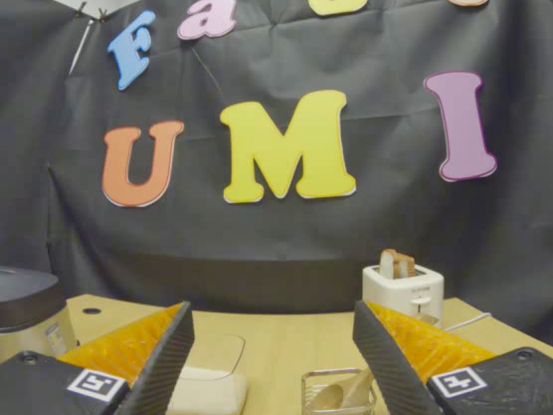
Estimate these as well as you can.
<question>i need the depth for pixel [204, 54]
Roughly is fine. Reply in plain English.</question>
<answer>I'd say 38 inches.</answer>
<question>How much distance separates the camera from pixel [68, 153]? Roughly is fine. Reply in plain English.</question>
<answer>The depth is 41 inches.</answer>
<question>Which is further into the scene, pixel [325, 27] or pixel [88, 135]? Reply in plain English.</question>
<answer>Pixel [88, 135], it's more distant.</answer>
